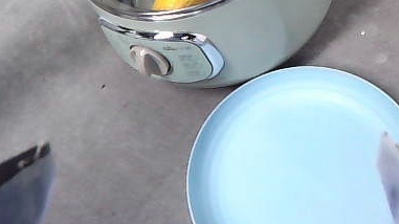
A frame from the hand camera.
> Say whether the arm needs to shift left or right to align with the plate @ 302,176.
The plate @ 302,176? right.
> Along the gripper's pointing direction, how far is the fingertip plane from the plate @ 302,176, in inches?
Estimated 9.2 in.
